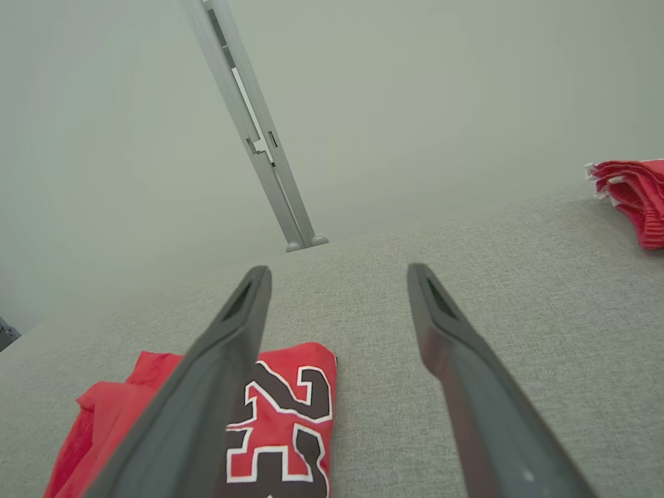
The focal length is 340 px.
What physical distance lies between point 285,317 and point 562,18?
709mm

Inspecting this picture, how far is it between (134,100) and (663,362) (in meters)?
0.895

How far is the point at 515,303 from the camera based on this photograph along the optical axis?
26.7cm

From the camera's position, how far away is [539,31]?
1.981 ft

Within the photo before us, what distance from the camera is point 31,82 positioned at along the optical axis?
70.7 centimetres

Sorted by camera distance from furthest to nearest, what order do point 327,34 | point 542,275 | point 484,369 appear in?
point 327,34, point 542,275, point 484,369

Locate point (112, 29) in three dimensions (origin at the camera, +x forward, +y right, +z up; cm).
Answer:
(65.3, -43.9, 44.0)

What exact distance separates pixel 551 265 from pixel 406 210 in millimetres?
501

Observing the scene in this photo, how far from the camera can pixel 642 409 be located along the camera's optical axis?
17.8 cm

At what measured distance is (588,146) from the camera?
68.9 centimetres

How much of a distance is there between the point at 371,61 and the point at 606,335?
0.604m

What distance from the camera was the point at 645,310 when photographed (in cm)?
22.8

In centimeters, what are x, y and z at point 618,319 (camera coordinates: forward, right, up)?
(22.9, 19.4, -4.8)

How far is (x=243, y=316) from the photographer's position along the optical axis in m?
0.085

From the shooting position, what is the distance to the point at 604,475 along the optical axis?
0.161 metres

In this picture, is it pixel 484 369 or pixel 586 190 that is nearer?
pixel 484 369

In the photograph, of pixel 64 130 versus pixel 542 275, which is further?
pixel 64 130

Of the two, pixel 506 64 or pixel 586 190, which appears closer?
pixel 586 190

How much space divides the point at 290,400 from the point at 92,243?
91.6 centimetres

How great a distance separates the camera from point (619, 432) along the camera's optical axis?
0.173m

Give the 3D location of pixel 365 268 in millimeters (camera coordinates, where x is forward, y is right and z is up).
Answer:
(380, 37, -21)

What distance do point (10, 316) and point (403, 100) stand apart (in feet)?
4.351

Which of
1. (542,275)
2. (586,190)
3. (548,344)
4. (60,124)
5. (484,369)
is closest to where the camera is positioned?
(484,369)
